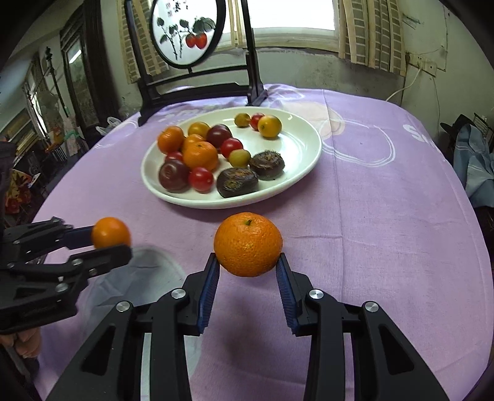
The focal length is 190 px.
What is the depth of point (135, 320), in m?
0.061
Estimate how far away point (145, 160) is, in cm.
23.9
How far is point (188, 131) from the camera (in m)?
0.288
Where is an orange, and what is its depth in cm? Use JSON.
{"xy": [247, 244], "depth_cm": 10.6}
